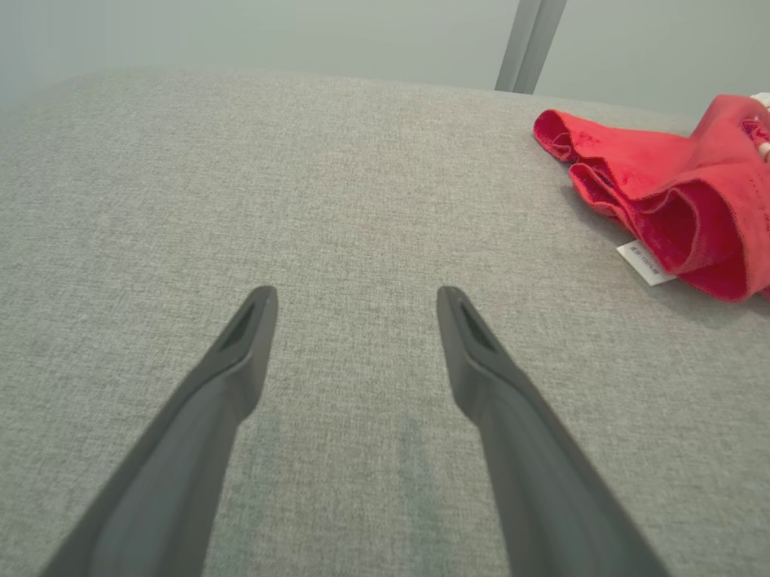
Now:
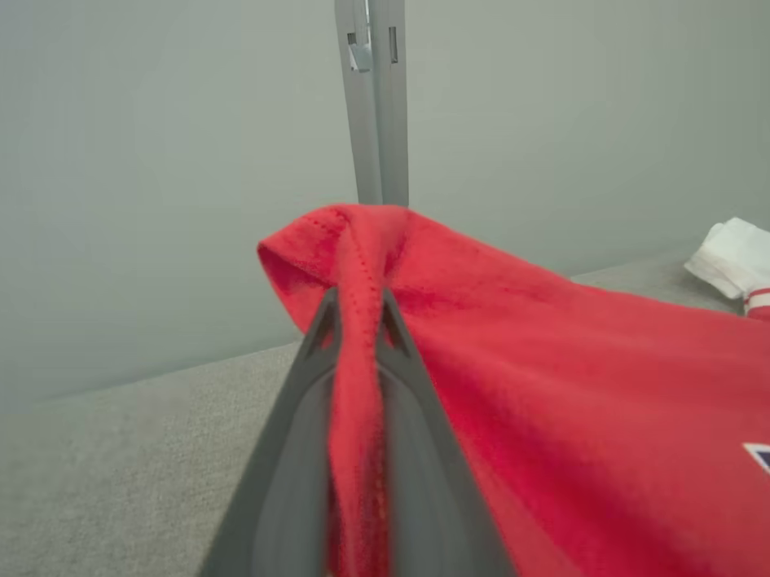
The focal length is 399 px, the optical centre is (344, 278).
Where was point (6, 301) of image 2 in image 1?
[220, 52]
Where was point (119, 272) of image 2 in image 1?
[307, 53]
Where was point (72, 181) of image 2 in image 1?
out of view
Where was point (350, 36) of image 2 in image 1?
out of view
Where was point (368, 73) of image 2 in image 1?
out of view
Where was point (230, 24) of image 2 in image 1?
out of view
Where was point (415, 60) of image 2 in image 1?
out of view
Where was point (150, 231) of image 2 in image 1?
[342, 23]
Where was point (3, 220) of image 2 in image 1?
out of view
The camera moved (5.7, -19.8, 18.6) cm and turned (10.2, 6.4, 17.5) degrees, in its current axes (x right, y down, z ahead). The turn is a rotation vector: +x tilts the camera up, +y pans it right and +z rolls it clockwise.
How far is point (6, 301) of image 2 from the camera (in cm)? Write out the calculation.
In image 1: (220, 52)
Lens distortion: too large to triangulate
Estimated depth: about 48.9 cm
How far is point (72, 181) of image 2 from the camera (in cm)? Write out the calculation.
In image 1: out of view, so can't triangulate
Estimated depth: about 42.8 cm
